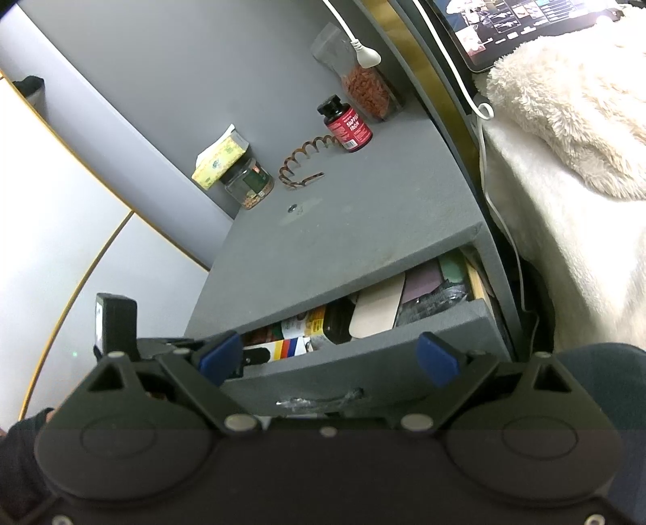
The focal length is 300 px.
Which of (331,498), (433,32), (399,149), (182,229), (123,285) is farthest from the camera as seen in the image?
(182,229)

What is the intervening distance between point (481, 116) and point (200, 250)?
0.752 meters

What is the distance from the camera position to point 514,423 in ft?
0.160

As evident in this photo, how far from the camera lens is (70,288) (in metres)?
0.425

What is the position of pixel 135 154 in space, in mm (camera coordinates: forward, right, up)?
(628, -504, 299)

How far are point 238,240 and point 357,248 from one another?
33.3 cm

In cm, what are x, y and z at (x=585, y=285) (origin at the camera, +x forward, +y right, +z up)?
(17.1, 19.7, -1.2)

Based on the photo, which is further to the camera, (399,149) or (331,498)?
(399,149)

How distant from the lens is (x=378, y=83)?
1.447ft

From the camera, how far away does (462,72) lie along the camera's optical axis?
36.3 centimetres

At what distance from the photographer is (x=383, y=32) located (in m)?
0.298

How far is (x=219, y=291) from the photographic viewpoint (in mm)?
493

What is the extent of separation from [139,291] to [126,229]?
0.143 m

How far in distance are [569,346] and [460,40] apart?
395 millimetres

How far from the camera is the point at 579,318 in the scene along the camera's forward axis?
195mm

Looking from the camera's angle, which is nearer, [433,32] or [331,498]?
[331,498]

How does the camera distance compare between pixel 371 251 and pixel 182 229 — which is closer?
pixel 371 251

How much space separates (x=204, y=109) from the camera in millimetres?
576

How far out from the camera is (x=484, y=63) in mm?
276

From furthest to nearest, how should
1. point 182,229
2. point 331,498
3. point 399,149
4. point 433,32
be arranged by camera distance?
point 182,229, point 399,149, point 433,32, point 331,498

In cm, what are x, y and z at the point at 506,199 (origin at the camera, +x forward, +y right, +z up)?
(36.8, 24.9, 10.0)

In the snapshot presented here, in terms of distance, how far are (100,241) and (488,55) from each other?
2.453 feet

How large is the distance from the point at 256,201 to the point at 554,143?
573 mm
